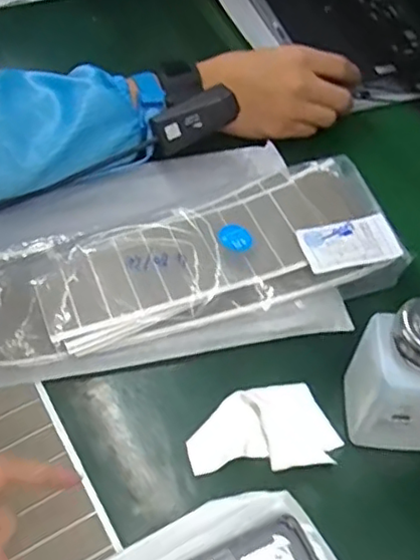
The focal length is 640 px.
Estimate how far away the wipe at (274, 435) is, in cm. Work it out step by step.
Edge pixels: (186, 448), (335, 429)
Actual size ≈ 9.6 cm
Size in the image = √((335 − 186)² + (448 − 429)²) = 150 px
Depth = focal length × actual size / size in the image = 640 × 9.6 / 150 = 41.0 cm
